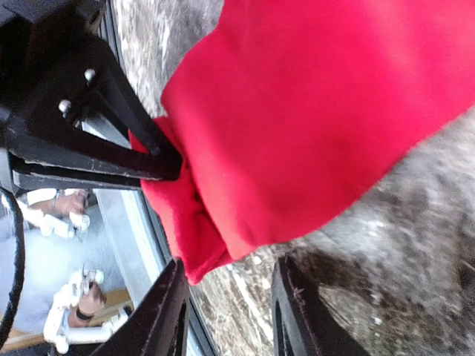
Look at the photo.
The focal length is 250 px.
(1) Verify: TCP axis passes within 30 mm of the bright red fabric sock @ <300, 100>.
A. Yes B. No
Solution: B
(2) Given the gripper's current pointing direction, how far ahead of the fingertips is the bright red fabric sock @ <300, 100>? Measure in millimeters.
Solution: 17 mm
